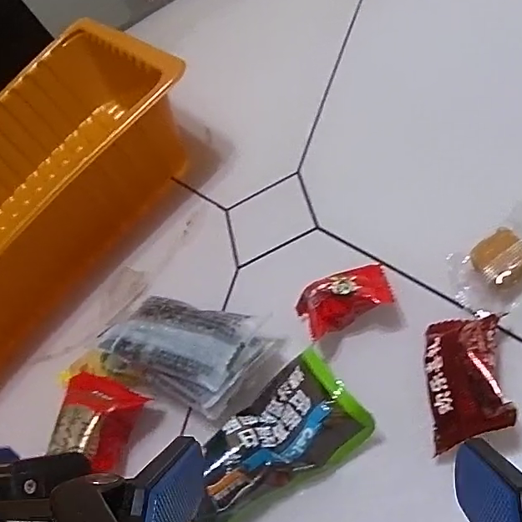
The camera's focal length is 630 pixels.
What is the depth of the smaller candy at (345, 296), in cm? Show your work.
Physical size ≈ 3.7 cm
Opposite edges: (305, 317), (386, 276)
Size in pixels = √((386 - 305)² + (317 - 276)²) = 91 px
Depth = focal length × physical size / size in pixels = 630 × 3.7 / 91 = 25.6 cm
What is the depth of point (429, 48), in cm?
35.0
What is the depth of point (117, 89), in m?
0.45
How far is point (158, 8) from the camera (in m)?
0.56
